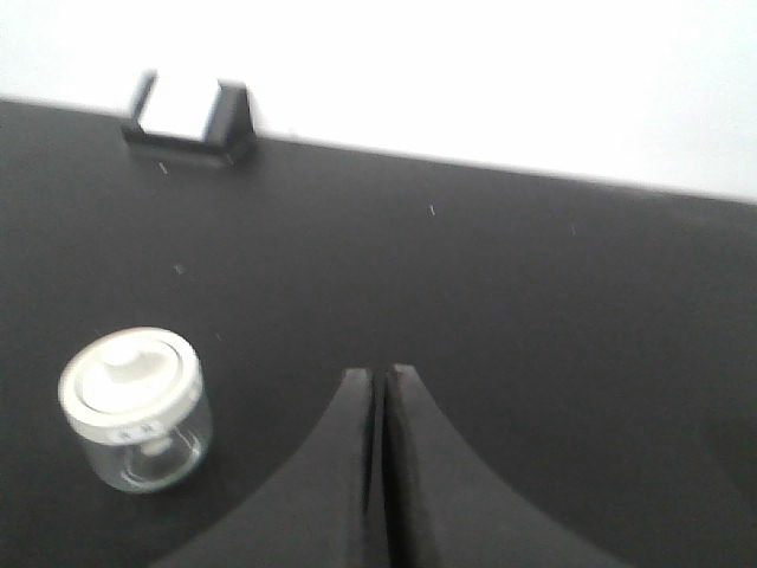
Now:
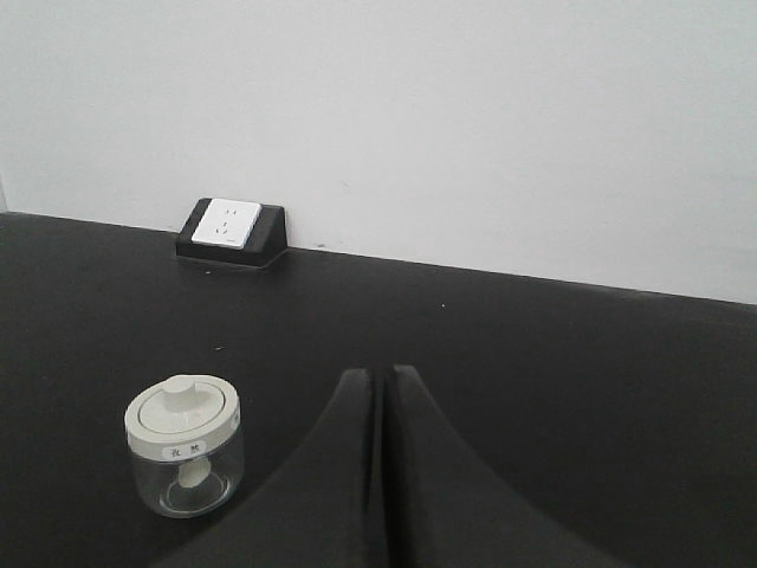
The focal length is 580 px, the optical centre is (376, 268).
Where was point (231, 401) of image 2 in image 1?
[187, 364]
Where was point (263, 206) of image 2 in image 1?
[221, 85]
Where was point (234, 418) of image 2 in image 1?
[192, 386]
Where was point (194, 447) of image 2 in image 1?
[147, 429]
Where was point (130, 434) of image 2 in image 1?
[69, 415]
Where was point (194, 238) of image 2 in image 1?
[146, 127]
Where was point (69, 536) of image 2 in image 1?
[18, 514]
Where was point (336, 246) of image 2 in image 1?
[311, 134]
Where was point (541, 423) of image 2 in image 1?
[542, 357]
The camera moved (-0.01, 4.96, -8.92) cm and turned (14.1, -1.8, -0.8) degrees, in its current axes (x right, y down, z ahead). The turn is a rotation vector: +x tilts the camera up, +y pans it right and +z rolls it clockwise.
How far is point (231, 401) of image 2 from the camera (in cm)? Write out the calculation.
In image 1: (187, 364)
Lens distortion: small
With the camera's turn undone = (187, 364) rotated by (-14.1, 1.8, 0.8) degrees = (191, 516)
Shift in y = 516 − 401 = 115 px
Pixels from centre = 516 − 268 = 248 px
Depth = (focal length × move down − pixels from centre × move ahead) / shift = (580 × 4.96 − 248 × (-8.92)) / 115 = (2876.8 − (-2212.16)) / 115 = 5088.96 / 115 = 44.3 cm
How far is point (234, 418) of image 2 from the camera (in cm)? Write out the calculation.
In image 1: (192, 386)
Lens distortion: small
With the camera's turn undone = (192, 386) rotated by (-14.1, 1.8, 0.8) degrees = (194, 541)
Shift in y = 541 − 418 = 123 px
Pixels from centre = 541 − 268 = 273 px
Depth = (focal length × move down − pixels from centre × move ahead) / shift = (580 × 4.96 − 273 × (-8.92)) / 123 = (2876.8 − (-2435.16)) / 123 = 5311.96 / 123 = 43.2 cm
